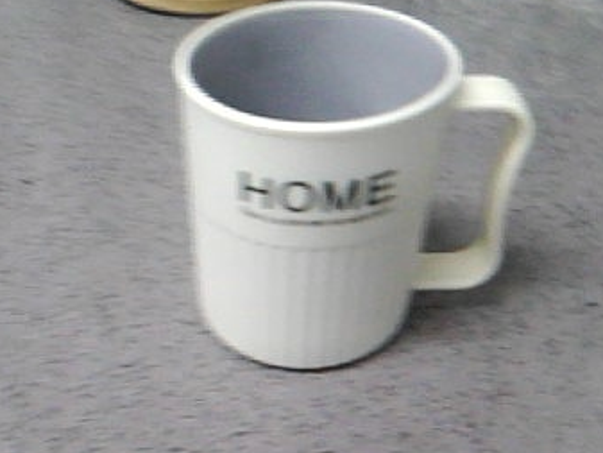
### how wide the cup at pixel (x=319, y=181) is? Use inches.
It measures about 4.2 inches.

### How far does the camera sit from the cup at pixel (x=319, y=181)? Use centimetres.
About 24.3 centimetres.

